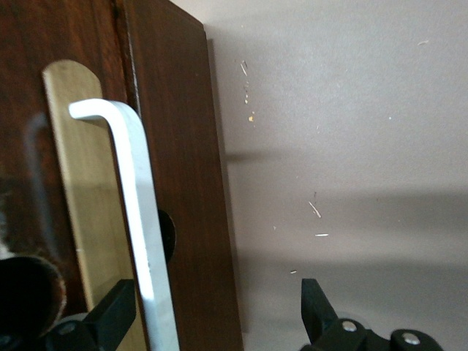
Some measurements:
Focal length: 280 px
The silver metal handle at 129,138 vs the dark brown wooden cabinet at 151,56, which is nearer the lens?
The silver metal handle is closer.
